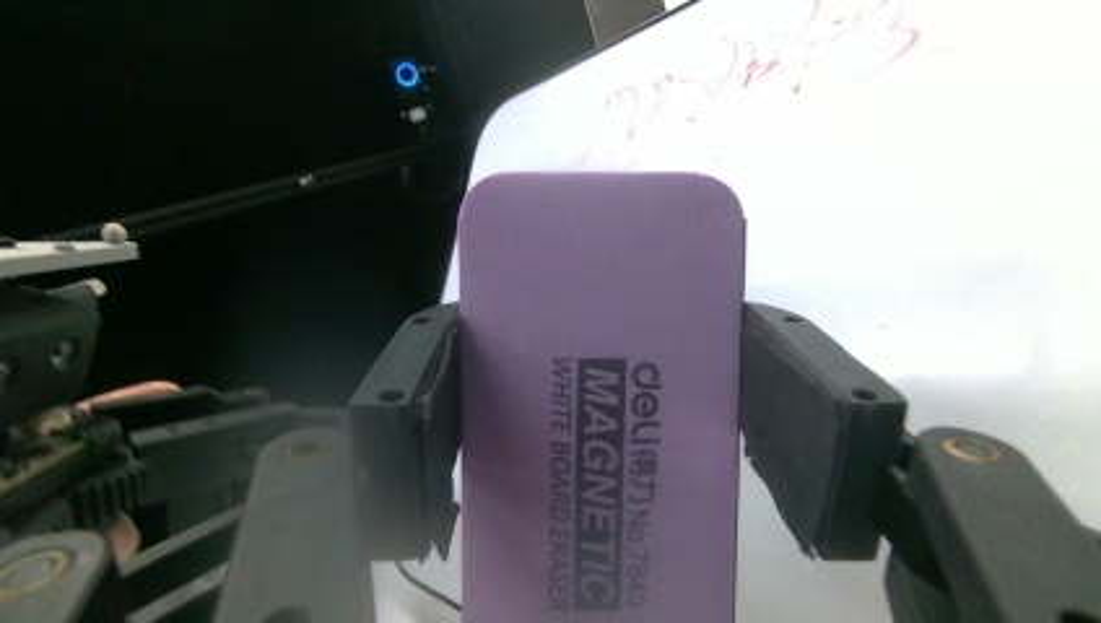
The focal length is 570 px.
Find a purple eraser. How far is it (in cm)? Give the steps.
Pixel: (601, 253)
Edge pixels: (463, 398), (736, 398)
Apparent size = 736 − 463 = 273 px
True size ≈ 4.2 cm
Depth = focal length × true size / apparent size = 570 × 4.2 / 273 = 8.8 cm
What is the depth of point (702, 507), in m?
0.084
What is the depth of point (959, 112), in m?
0.167
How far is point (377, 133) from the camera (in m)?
1.287
